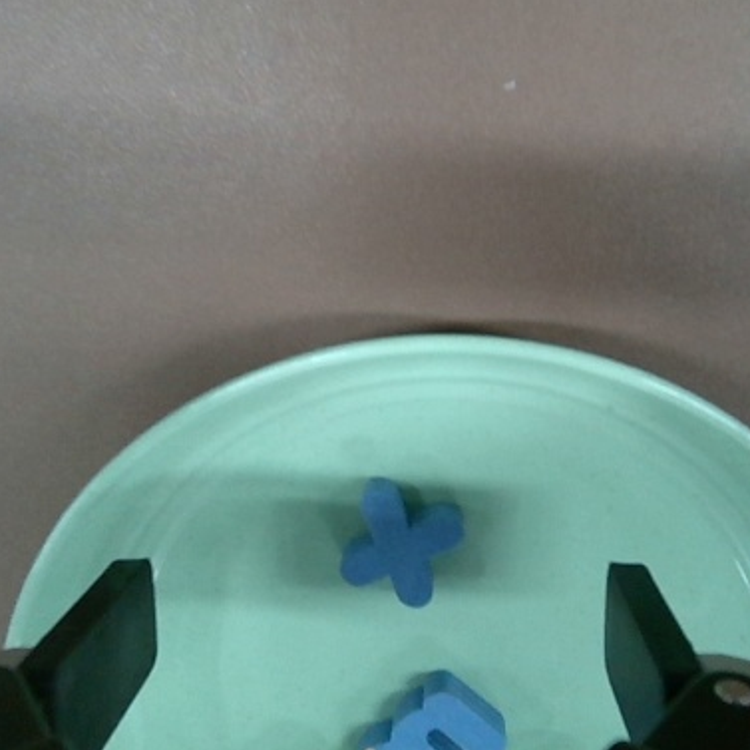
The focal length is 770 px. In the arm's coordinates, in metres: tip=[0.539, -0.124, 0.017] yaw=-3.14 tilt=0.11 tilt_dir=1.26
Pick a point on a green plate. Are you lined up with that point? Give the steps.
Green plate: pixel (583, 464)
Spot straight below the gripper: (384, 579)
Offset right in the picture ~ 0.046 m
Offset up in the picture ~ 0.025 m
Picture right, in the arm's axes = (cos(yaw), sin(yaw)) = (cos(-3.14), sin(-3.14)) = (-1.000, -0.002)
Picture up, in the arm's axes = (-sin(yaw), cos(yaw)) = (0.002, -1.000)
Move = offset right * picture right + offset up * picture up = 0.046 * (-1.000, -0.002) + 0.025 * (0.002, -1.000) = (-0.046, -0.025) m
New position = tip + move = (0.539, -0.124) + (-0.046, -0.025) = (0.493, -0.149) m
Length of the move = sqrt((-0.046)**2 + (-0.025)**2) = 0.052 m
Lined up (within 0.02 m)? 0.052 >= 0.02, so no
